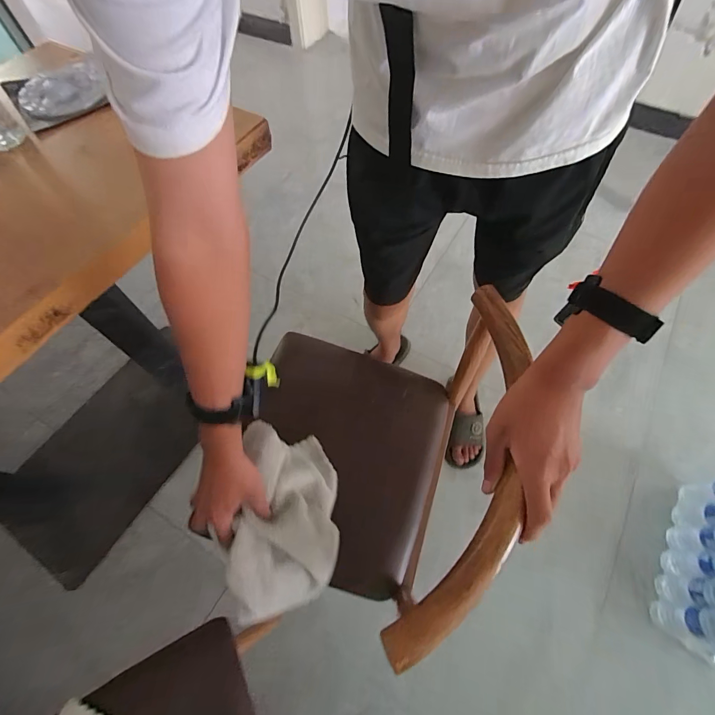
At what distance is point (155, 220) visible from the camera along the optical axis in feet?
0.967

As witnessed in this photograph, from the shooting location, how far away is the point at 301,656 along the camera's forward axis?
2.708ft

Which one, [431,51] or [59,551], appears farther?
[59,551]

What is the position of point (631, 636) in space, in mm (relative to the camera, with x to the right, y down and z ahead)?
(611, 622, 811)

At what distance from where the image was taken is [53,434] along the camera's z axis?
105.5 centimetres

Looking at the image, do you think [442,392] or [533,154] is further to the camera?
[442,392]

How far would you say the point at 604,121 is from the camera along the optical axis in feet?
1.369

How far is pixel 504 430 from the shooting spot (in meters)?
0.351

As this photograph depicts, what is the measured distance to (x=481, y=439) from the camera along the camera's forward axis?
39.09 inches

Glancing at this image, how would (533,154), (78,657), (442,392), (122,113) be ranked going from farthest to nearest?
(78,657)
(442,392)
(533,154)
(122,113)

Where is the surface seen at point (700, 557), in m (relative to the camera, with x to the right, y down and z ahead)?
(0.743, 0.434, 0.787)

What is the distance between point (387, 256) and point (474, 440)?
24.32 inches

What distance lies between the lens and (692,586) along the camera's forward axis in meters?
0.756

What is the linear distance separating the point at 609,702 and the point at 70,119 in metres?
1.499

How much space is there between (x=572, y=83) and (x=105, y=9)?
0.426 metres

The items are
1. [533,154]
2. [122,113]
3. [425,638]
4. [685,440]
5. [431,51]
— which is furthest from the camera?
[685,440]

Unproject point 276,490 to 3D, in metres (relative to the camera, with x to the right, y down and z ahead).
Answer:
(-0.114, 0.189, 0.515)

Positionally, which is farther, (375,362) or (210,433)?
(375,362)

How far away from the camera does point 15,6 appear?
1430mm

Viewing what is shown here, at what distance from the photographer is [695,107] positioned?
1349 millimetres

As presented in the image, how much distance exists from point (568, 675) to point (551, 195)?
975 millimetres

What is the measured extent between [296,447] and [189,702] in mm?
352

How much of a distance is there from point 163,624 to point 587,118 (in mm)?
1193
